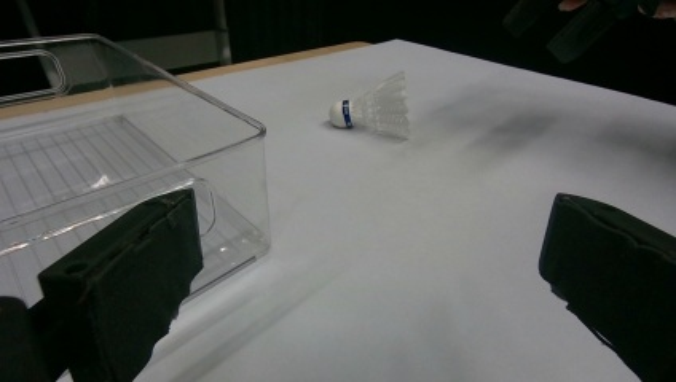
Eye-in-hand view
[request] How far back from the lens is the sheet @ column 399, row 263 in centimeters? Leave out the unit.
[reply] 20.8
[request] Estimate how far from the lens the shuttlecock @ column 375, row 109 is. (Unit: centimeters) Leave out the unit.
[reply] 34.1
[request] Tell me by how much the spot at column 475, row 78 is farther from the camera than the spot at column 230, row 91. (Unit: centimeters) Leave out the unit.
[reply] 10.6
[request] Which is closer: the spot at column 670, row 172, the spot at column 310, row 72?
[reply] spot at column 670, row 172
[request] From the camera's viewpoint, is the spot at column 620, row 204 closer in than the spot at column 485, row 45? Return a boolean.
[reply] True
[request] How far from the camera would you say the spot at column 482, row 166 is in centimeters? Leave out the unit.
[reply] 30.8
